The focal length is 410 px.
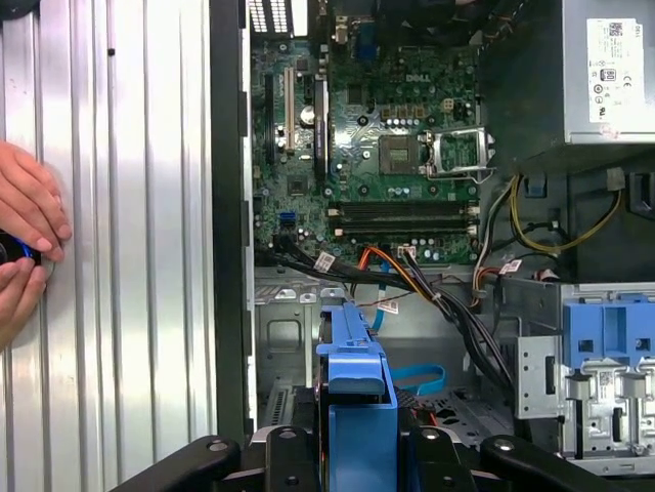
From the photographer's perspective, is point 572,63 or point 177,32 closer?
point 572,63

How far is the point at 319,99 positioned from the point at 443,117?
153 mm

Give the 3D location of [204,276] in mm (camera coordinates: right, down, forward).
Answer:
(-136, 27, 452)

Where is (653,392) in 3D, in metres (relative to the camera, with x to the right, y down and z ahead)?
(0.246, 0.105, 0.301)

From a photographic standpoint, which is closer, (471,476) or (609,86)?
(471,476)

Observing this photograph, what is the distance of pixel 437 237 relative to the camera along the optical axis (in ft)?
1.438

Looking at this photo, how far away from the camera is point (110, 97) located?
44.9 centimetres

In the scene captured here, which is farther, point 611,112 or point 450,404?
point 450,404

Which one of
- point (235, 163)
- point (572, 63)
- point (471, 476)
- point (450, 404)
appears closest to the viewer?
point (471, 476)

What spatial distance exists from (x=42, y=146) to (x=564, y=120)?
515 millimetres

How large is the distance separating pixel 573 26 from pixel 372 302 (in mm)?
277

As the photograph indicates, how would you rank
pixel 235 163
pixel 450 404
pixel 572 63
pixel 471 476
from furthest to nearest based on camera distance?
pixel 450 404, pixel 572 63, pixel 235 163, pixel 471 476

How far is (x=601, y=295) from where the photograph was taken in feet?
0.982

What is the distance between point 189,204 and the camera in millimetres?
452

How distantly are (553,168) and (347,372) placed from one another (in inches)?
14.92

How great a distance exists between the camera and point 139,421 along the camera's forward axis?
450 millimetres

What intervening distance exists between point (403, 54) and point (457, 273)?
246 millimetres

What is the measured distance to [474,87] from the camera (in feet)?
1.452

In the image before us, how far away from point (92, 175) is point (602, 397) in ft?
1.728

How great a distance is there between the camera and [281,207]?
43.5 centimetres

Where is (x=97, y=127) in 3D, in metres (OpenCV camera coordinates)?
(-0.254, -0.139, 0.448)

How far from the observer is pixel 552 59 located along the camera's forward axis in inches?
12.38

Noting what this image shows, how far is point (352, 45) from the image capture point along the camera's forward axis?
43.2 centimetres
